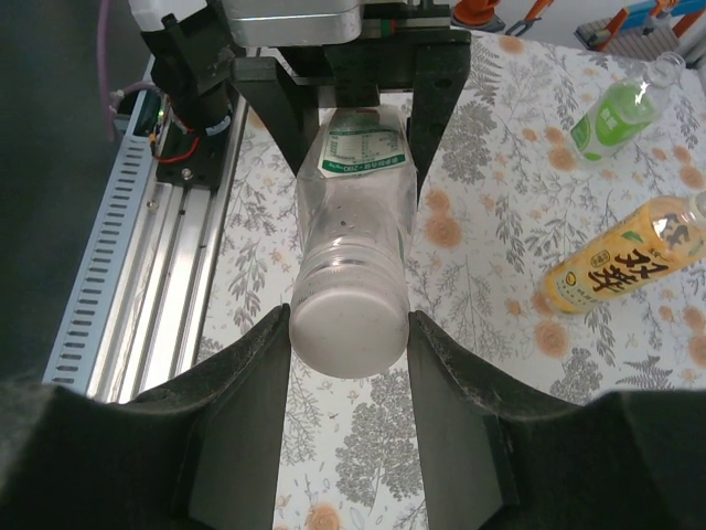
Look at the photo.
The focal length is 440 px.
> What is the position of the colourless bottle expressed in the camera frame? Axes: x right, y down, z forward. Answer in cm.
(0.0, -1.6, 16.6)
